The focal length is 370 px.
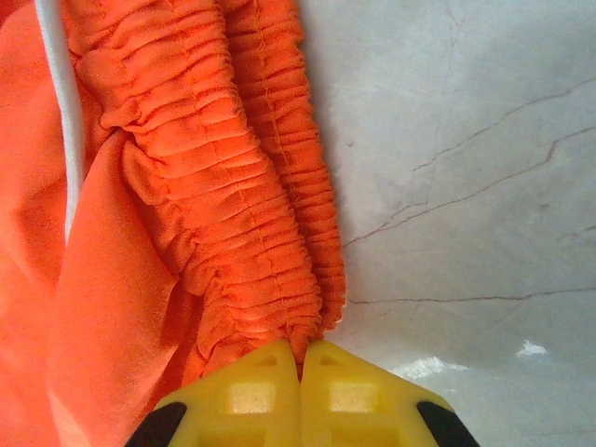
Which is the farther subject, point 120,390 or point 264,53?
point 120,390

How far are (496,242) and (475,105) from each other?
0.028 m

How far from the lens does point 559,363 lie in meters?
0.076

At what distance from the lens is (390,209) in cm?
8.5

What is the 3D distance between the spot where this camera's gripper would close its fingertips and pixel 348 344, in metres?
0.017

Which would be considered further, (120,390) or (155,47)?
(120,390)

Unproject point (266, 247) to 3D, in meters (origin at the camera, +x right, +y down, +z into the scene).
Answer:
(-0.006, 0.005, 0.088)

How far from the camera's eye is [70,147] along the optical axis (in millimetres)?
92

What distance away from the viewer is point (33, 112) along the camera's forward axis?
0.101 metres

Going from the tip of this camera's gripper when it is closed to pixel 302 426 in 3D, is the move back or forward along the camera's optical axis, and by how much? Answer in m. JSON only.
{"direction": "back", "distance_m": 0.036}

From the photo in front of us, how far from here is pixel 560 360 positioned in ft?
0.249

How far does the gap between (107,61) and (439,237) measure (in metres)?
0.086

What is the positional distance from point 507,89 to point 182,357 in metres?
0.103

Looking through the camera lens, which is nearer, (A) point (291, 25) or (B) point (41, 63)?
(A) point (291, 25)

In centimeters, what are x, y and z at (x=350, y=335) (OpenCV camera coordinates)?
(1.6, 3.1, 10.1)

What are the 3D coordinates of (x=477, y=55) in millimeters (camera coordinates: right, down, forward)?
(34, -31, 67)

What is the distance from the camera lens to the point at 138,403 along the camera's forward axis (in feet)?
0.336

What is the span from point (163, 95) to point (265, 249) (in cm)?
4.2

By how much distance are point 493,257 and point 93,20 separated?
103 millimetres

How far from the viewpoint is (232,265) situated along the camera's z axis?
3.59 inches

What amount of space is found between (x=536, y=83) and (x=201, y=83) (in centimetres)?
6.5

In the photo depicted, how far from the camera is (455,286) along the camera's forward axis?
8.2cm

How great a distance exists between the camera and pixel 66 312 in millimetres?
96

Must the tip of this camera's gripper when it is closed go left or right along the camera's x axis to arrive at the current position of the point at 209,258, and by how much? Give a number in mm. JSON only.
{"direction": "left", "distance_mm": 23}

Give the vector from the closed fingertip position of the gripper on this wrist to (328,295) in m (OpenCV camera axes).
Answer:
(0.007, -0.017, 0.002)
